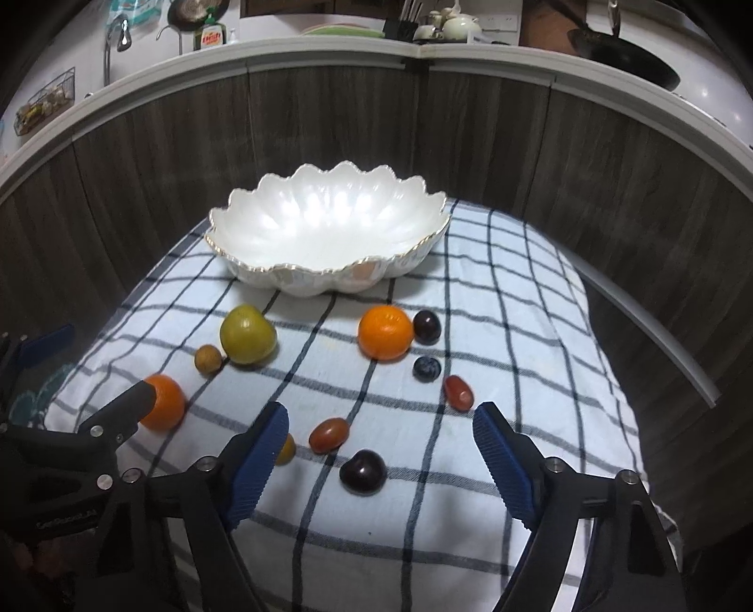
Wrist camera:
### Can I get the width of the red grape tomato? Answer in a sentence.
The red grape tomato measures 2.0 cm across.

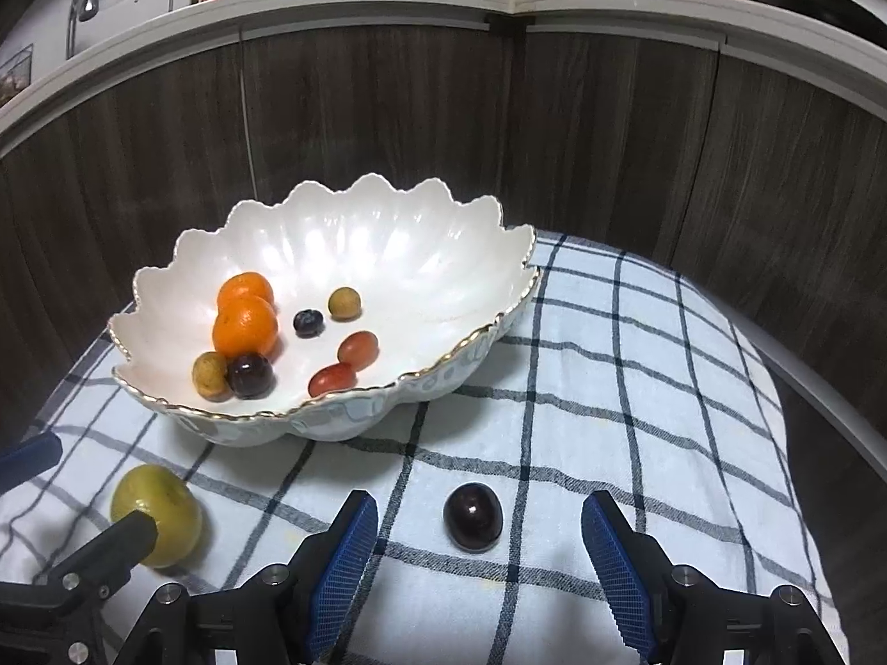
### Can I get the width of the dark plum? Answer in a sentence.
The dark plum measures 2.3 cm across.

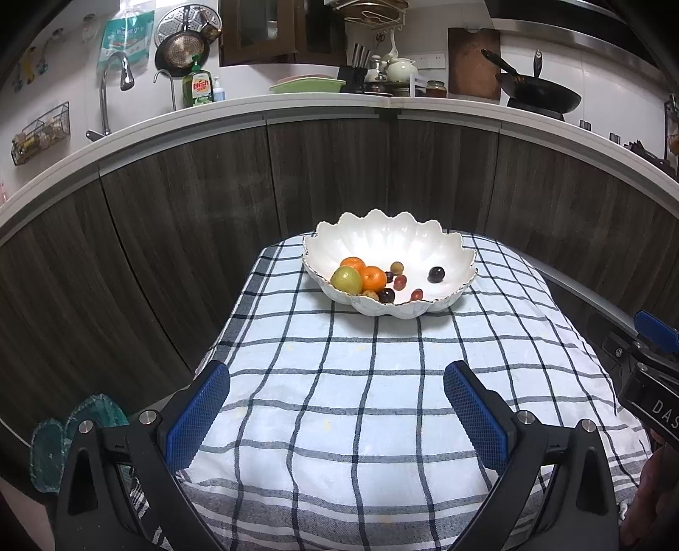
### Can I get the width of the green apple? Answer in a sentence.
The green apple measures 4.5 cm across.

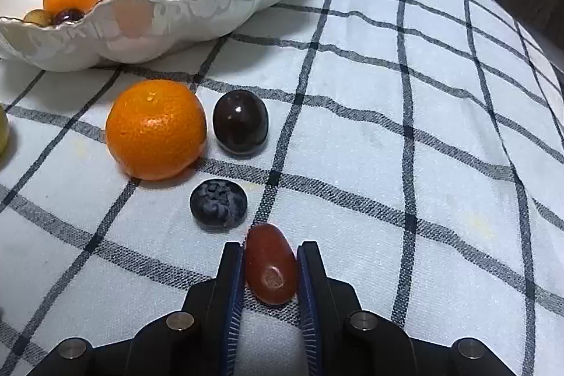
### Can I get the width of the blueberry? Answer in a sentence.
The blueberry measures 2.2 cm across.

